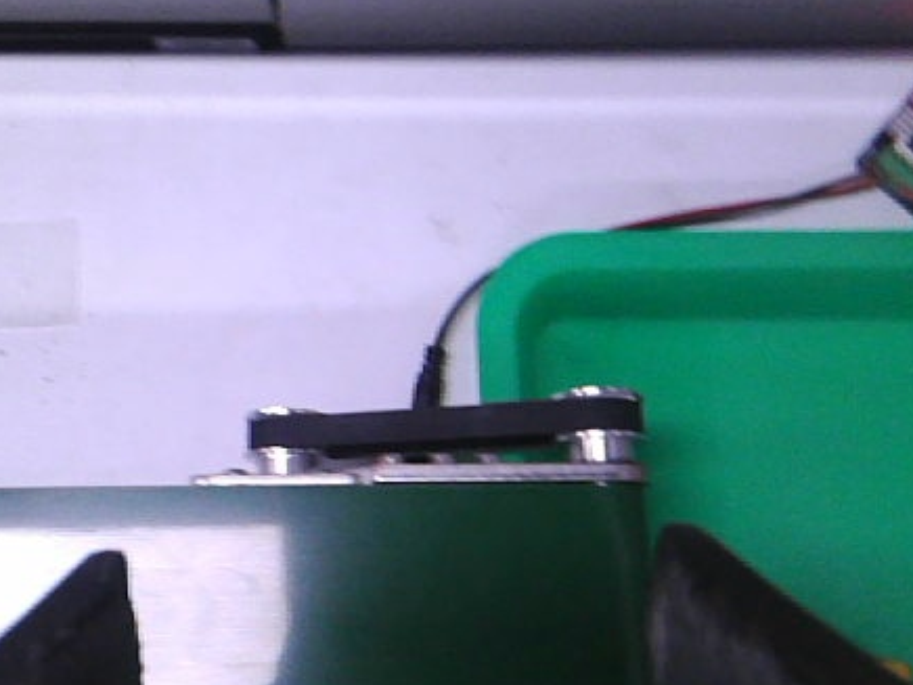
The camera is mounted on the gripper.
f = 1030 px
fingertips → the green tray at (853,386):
297 mm
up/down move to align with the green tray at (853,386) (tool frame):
down 74 mm
